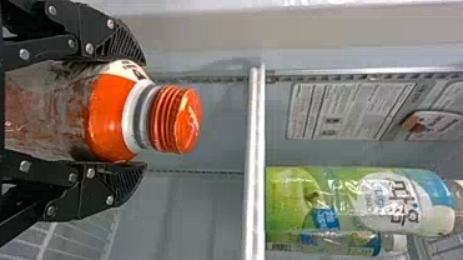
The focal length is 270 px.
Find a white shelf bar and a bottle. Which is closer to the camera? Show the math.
White shelf bar: pixel (253, 236), depth ≈ 18.3 cm
Bottle: pixel (398, 200), depth ≈ 20.6 cm
Depths: 18.3 < 20.6
Closer to the camera: white shelf bar
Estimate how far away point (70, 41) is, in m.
0.124
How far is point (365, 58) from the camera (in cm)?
28.9
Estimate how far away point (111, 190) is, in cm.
14.4
